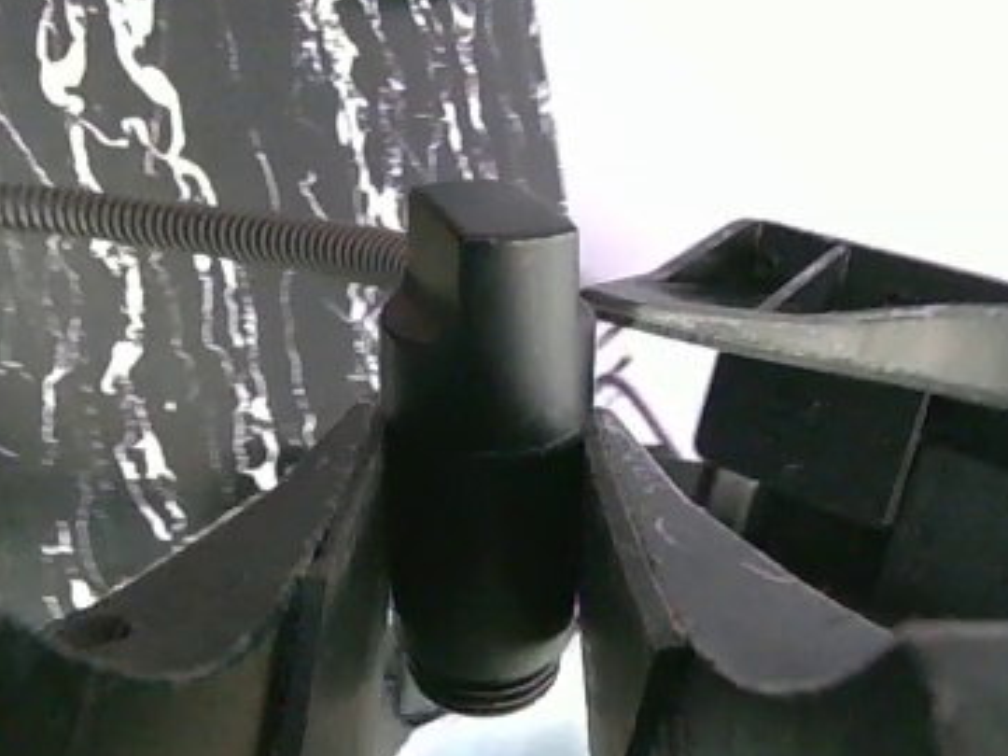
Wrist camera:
What's the short black pipe fitting's width? No need to be exact. Spell it out.
Two centimetres
The short black pipe fitting — how long is it? No need to be exact. Spell it out.
Six centimetres
What's the depth to the short black pipe fitting? No need to be exact. Spell it out.
Twelve centimetres
